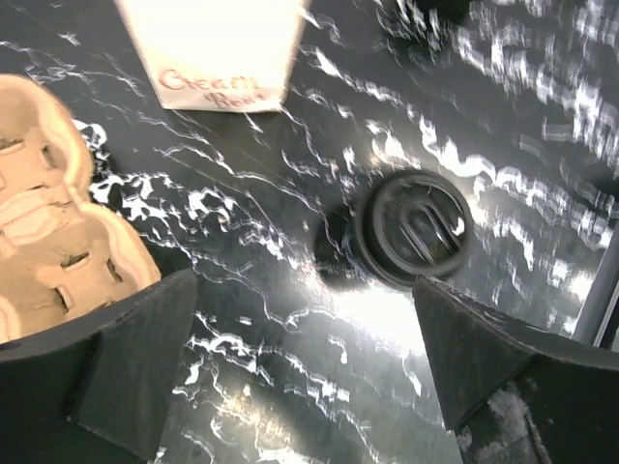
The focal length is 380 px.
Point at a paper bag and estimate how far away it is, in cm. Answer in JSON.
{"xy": [214, 55], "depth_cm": 27.6}
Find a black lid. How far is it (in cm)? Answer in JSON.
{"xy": [413, 222], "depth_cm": 25.6}
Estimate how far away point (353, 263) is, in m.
0.358
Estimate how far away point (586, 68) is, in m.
0.436
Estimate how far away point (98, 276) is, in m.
0.299
